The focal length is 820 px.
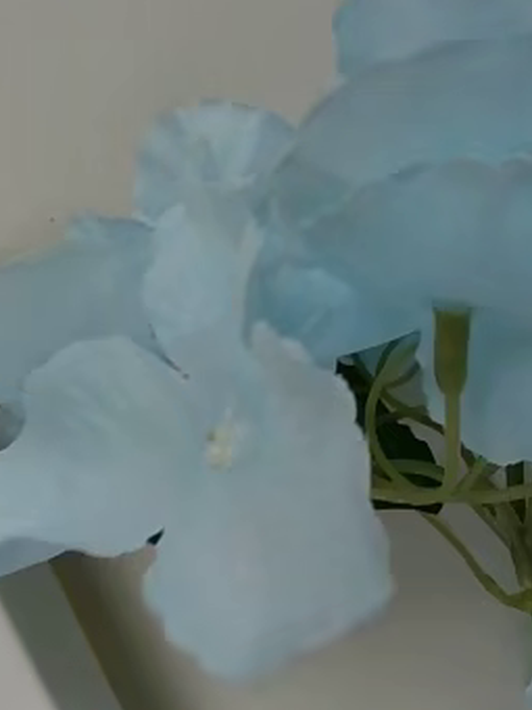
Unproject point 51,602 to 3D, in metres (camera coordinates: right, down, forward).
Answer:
(-0.042, 0.049, 0.160)

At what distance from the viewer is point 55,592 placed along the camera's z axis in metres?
0.163

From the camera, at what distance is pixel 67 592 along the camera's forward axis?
191 millimetres

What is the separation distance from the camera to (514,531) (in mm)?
175

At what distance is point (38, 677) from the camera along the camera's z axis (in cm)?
14.9

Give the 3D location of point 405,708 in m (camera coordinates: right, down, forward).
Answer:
(0.033, 0.085, 0.187)

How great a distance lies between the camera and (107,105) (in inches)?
7.71

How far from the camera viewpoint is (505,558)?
18.7 centimetres

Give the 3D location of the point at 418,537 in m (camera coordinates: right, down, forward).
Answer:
(0.036, 0.043, 0.189)

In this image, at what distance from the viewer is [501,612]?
0.187m

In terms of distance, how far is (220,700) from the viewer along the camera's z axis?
18.9cm

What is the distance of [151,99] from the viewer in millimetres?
195
